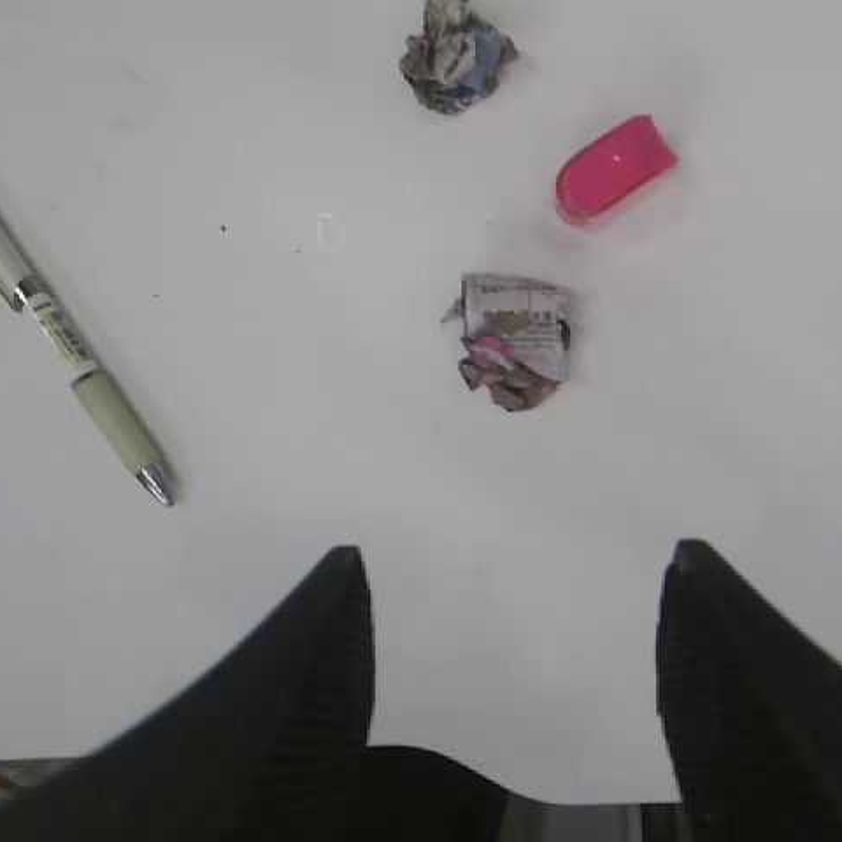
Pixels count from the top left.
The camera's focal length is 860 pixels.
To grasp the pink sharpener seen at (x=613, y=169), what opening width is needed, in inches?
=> About 0.8 inches across.
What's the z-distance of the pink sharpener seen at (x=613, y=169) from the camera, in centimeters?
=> I'd say 25.6 centimeters.
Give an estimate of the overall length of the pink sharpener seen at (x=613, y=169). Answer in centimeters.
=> Around 3.9 centimeters long.
